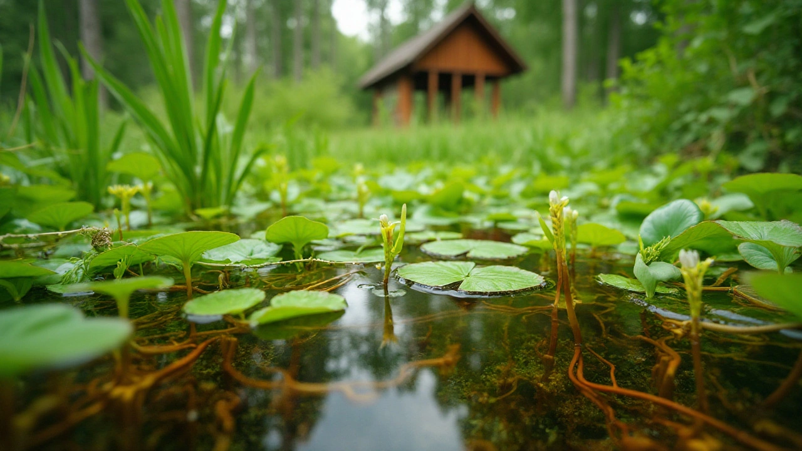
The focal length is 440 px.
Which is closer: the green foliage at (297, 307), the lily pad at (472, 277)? the green foliage
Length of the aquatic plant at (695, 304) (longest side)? 89 mm
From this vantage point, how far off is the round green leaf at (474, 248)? 474 mm
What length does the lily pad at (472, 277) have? 124 mm
